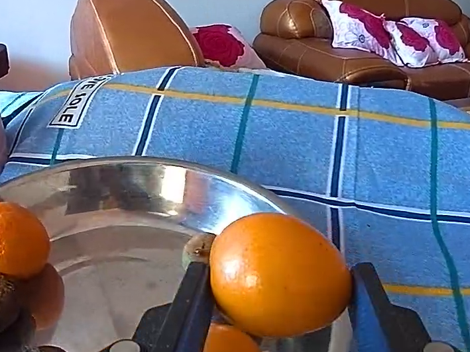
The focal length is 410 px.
**camera fixed. does the blue checked cloth seen at x=425, y=192 move left or right to get centred horizontally?
Options: right | left**
left

**relative to the camera, is the blue checked cloth seen at x=425, y=192 farther or closer than the tangerine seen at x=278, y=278?
Options: farther | closer**
farther

**To bring the blue checked cloth seen at x=425, y=192 to the tangerine, should the robot move it toward the left or the right side of the image?
Options: left | right**
left

**width of the tangerine less than 6 cm?
Options: Yes | No**
Yes

